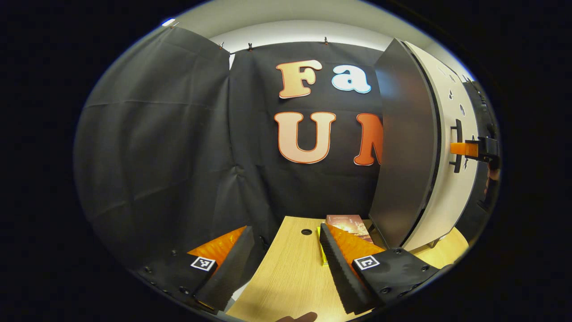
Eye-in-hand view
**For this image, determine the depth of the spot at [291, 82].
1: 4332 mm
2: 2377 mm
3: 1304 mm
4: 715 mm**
4

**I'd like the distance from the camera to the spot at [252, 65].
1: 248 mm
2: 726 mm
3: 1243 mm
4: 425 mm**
2

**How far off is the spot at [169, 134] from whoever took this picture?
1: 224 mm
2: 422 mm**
2

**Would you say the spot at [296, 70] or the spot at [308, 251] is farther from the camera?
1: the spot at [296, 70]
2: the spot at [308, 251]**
1

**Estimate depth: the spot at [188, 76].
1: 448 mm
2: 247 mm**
1

